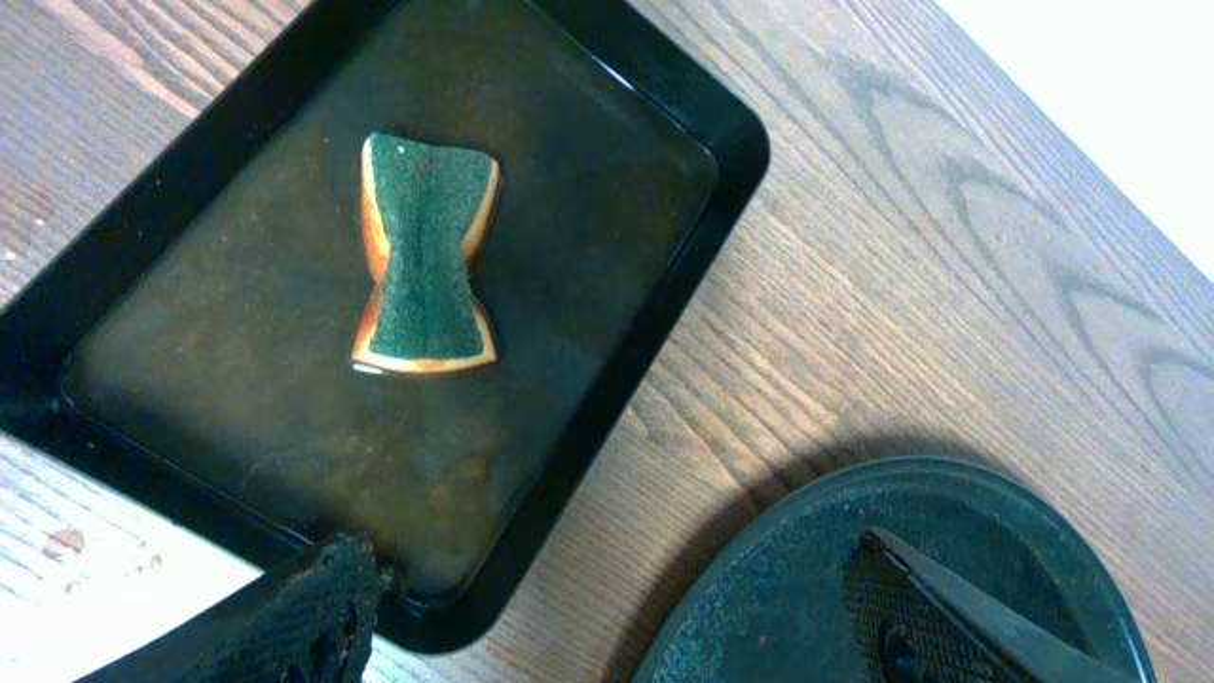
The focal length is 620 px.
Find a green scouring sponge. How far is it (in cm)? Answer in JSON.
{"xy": [431, 183], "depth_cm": 24.3}
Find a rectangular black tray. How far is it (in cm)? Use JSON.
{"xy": [179, 386], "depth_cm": 23.2}
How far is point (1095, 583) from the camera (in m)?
0.36
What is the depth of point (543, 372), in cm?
28.0
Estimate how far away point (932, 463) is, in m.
0.33
